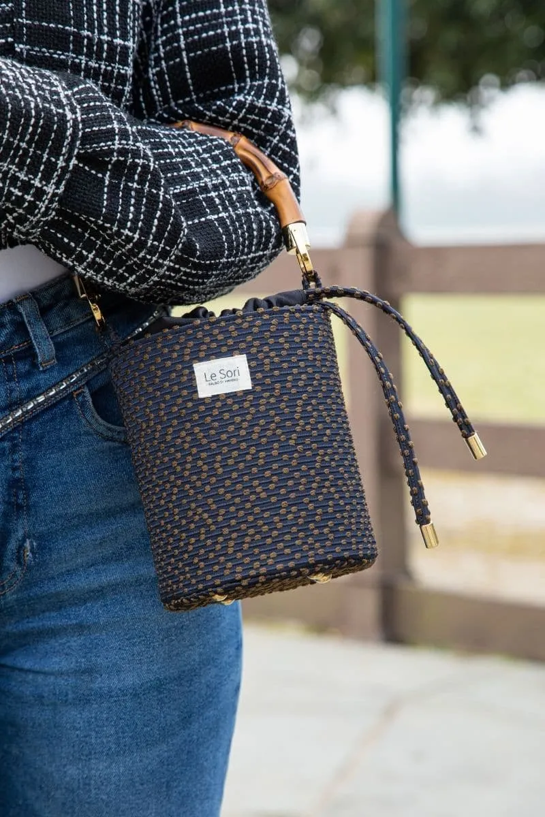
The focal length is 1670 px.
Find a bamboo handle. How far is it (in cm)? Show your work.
Location: (270, 189)
Opposite edges: (189, 119), (314, 281)
Span in the image = √((314 − 189)² + (281 − 119)²) = 205 px
Real span ≈ 15.2 cm
Depth = focal length × real span / span in the image = 1670 × 15.2 / 205 = 123.8 cm
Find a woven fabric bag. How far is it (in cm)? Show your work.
Location: (257, 433)
Opposite edges: (244, 596), (273, 165)
Span in the image = √((273 − 244)² + (596 − 165)²) = 432 px
Real span ≈ 29.6 cm
Depth = focal length × real span / span in the image = 1670 × 29.6 / 432 = 114.4 cm
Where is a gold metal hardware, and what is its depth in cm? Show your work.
Location: (90, 301)
Opposite edges: (74, 274), (103, 327)
Span in the image = √((103 − 74)² + (327 − 274)²) = 60 px
Real span ≈ 4.3 cm
Depth = focal length × real span / span in the image = 1670 × 4.3 / 60 = 119.7 cm
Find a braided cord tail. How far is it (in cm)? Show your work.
Location: (397, 424)
Opposite edges: (336, 303), (437, 544)
Span in the image = √((437 − 336)² + (544 − 303)²) = 261 px
Real span ≈ 18.7 cm
Depth = focal length × real span / span in the image = 1670 × 18.7 / 261 = 119.7 cm
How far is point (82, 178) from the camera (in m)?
1.13
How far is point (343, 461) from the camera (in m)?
1.17
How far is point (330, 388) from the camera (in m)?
1.18
